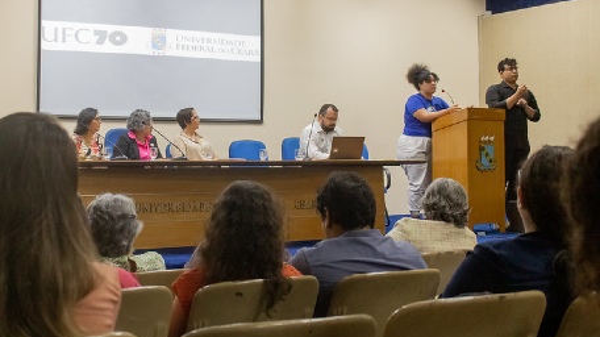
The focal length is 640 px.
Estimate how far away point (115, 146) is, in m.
5.352
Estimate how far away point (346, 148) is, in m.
5.125
